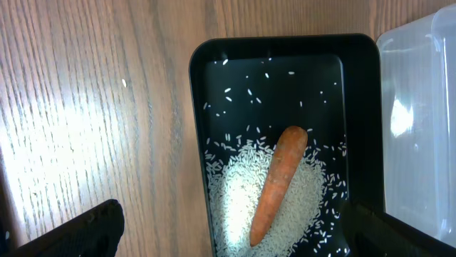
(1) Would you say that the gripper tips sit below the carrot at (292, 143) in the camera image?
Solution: Yes.
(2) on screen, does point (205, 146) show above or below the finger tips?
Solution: Point (205, 146) appears above the finger tips in the frame.
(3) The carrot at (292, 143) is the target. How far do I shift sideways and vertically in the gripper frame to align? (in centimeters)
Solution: You'd move 6.1 cm right and 3.8 cm down.
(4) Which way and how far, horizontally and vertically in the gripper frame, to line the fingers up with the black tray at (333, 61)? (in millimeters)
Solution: It's 116 mm right and 26 mm up.
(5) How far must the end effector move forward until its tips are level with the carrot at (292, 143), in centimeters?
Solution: Roughly 12.3 cm.
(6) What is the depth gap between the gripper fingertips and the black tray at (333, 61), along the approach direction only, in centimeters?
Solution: 19.2 cm.
